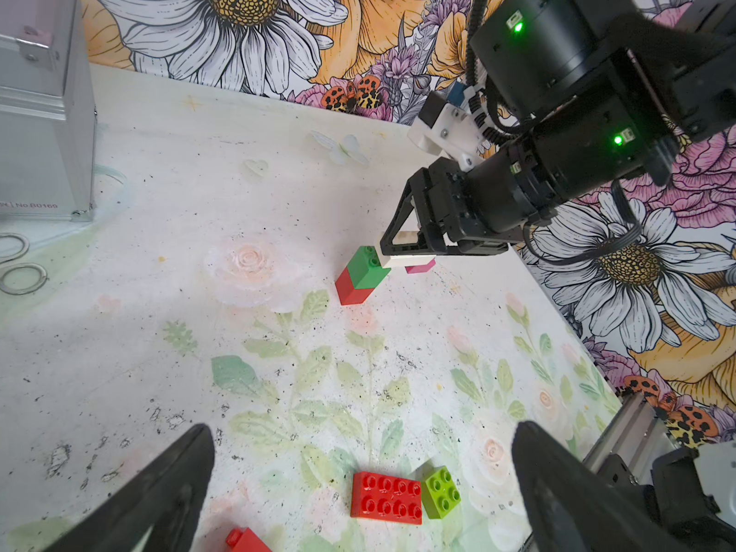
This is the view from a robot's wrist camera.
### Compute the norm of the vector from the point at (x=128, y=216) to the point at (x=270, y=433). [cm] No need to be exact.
26

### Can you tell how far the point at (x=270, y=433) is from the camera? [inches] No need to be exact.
11

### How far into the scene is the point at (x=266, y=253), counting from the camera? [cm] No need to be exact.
38

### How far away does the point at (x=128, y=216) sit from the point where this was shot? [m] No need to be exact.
0.32

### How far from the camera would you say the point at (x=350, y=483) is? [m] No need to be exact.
0.29

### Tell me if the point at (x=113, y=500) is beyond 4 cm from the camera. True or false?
True.

